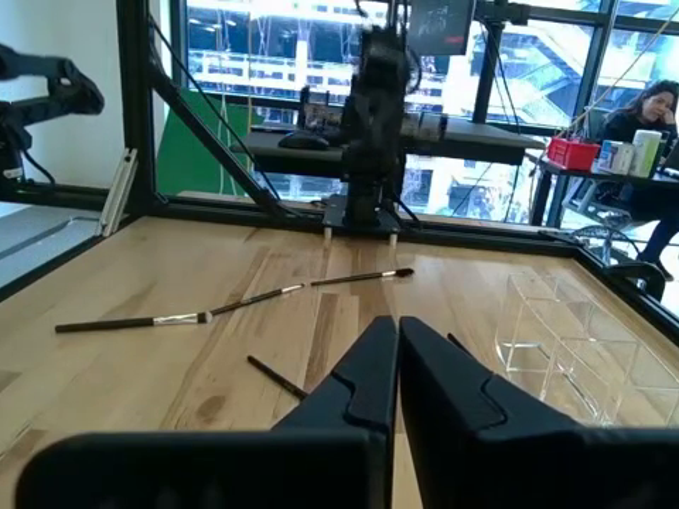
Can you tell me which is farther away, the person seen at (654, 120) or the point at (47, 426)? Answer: The person seen at (654, 120), it's more distant.
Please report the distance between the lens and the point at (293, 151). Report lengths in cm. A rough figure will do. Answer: Its depth is about 109 centimetres.
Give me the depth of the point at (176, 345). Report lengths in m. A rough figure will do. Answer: I'd estimate 0.42 metres.
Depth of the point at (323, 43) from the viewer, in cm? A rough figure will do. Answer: It's 324 centimetres away.
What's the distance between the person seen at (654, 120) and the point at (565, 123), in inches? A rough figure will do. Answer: It comes to 40 inches.
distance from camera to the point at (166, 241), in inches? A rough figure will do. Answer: About 26 inches from the camera.
